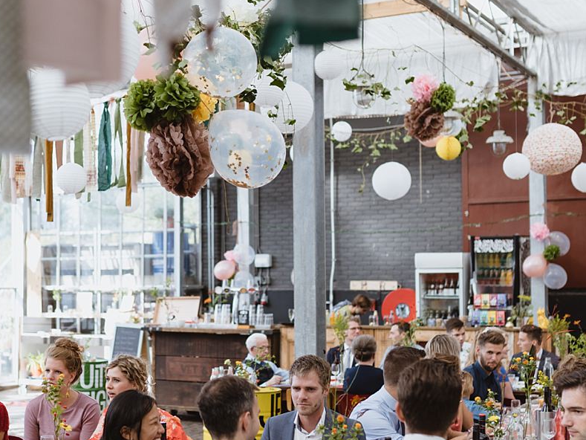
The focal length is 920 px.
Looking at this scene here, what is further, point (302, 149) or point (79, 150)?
point (79, 150)

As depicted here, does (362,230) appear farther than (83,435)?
Yes

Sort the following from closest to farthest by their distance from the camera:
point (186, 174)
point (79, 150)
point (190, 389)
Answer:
point (186, 174), point (79, 150), point (190, 389)

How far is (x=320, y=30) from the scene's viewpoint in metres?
0.98

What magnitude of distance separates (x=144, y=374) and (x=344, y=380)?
3.04 meters

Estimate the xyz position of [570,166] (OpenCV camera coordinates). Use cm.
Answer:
(269, -51, 932)

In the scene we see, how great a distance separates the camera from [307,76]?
7315 millimetres

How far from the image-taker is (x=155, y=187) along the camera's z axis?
16.2 m

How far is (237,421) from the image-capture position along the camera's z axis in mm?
3014

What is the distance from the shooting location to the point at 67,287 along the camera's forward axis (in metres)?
16.1

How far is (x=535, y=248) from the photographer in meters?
12.7

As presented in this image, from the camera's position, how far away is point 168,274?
15.9 m

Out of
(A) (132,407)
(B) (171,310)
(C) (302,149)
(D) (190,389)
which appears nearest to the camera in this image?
(A) (132,407)

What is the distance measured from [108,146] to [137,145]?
0.25 m

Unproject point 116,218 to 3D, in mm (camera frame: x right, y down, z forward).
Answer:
(-3134, -37, 16197)

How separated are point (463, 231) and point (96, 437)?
11.1m

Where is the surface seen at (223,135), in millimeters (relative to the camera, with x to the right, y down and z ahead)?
(-329, -394, 4341)

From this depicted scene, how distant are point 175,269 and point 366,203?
3.45 meters

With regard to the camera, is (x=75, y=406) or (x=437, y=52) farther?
(x=437, y=52)

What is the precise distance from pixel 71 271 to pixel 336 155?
5.10 metres

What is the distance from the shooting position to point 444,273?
14020 mm

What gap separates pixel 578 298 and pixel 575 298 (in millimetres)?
30

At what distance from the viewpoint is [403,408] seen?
268 cm
